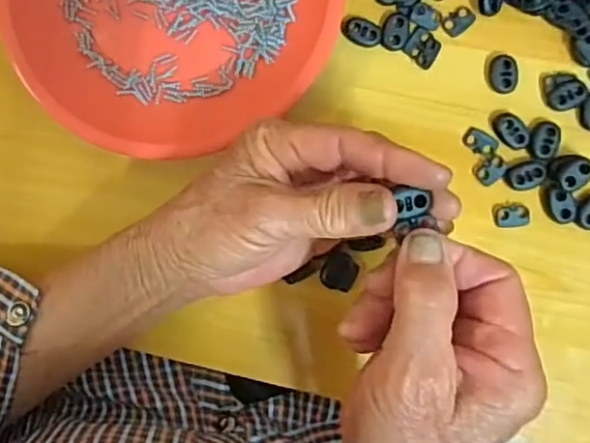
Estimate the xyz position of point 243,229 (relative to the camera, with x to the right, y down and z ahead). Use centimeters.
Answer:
(-2.4, 0.3, 27.1)

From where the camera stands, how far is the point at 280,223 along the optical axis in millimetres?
272

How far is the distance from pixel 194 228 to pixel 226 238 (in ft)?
0.06

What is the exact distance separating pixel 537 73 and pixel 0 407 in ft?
1.15

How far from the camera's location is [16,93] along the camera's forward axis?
0.33m

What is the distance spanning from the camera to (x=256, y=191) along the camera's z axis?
0.27 m

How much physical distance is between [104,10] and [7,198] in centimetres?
13.3

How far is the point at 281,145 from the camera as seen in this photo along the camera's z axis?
0.924ft

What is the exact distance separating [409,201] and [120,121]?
0.547 ft

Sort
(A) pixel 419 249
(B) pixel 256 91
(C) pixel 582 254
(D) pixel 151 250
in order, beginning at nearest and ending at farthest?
1. (A) pixel 419 249
2. (D) pixel 151 250
3. (B) pixel 256 91
4. (C) pixel 582 254

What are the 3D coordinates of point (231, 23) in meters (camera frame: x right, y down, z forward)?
(-0.037, -0.116, 0.336)

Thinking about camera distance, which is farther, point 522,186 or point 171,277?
point 522,186

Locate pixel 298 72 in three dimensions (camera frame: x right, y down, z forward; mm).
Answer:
(1, -84, 330)

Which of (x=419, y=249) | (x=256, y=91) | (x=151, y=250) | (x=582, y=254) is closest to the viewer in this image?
(x=419, y=249)

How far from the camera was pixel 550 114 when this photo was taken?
36.4 cm

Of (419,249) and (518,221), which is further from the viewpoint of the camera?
(518,221)

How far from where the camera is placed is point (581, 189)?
36.5cm

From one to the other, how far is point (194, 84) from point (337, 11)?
0.303 feet

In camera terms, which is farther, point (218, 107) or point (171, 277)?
point (218, 107)

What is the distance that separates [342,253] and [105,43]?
0.19m

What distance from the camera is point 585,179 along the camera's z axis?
35.8cm

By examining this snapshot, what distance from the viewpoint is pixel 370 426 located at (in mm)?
264

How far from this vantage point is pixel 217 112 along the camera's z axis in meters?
0.34
